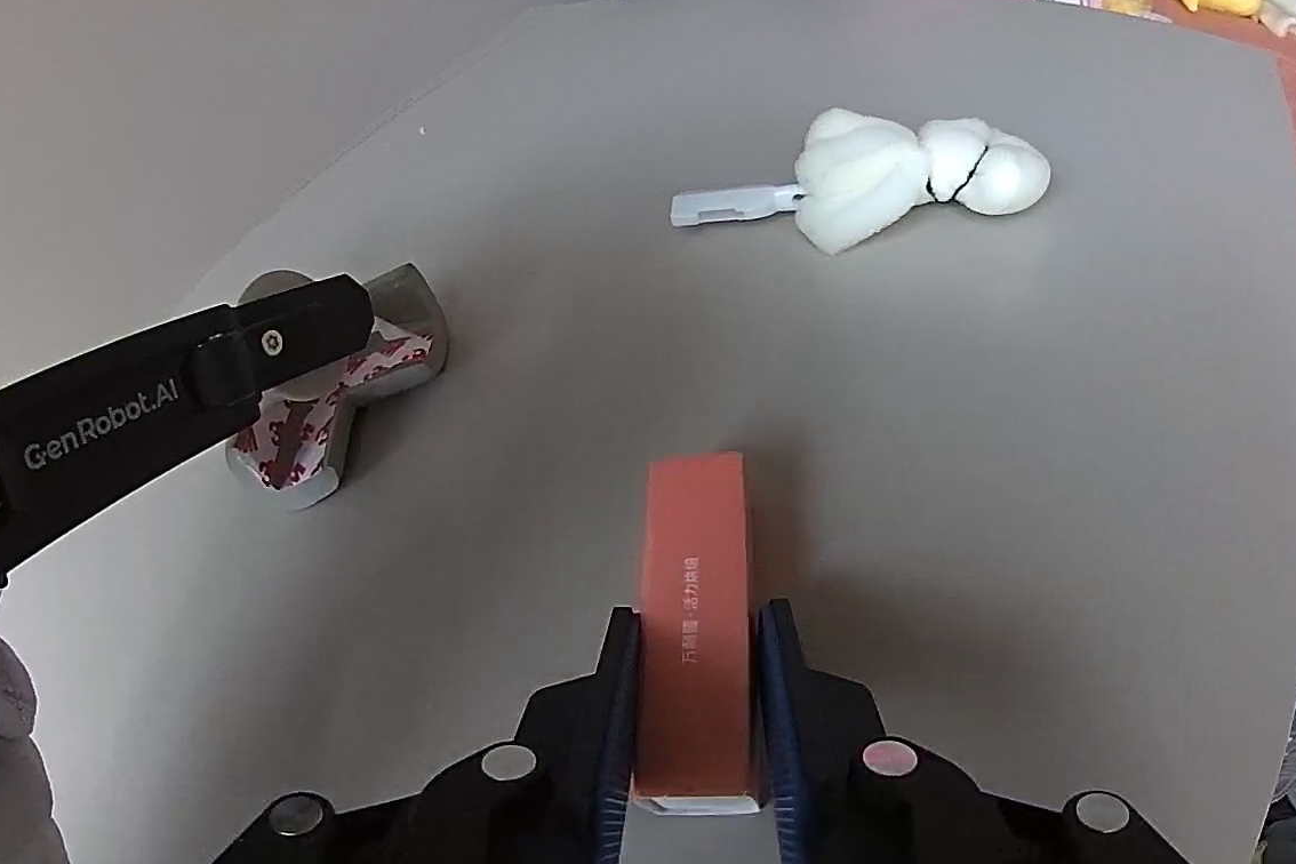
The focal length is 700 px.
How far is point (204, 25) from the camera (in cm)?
26.5
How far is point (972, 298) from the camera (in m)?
0.169
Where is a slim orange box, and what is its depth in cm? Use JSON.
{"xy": [697, 765], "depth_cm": 9.9}
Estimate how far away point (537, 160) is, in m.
0.280
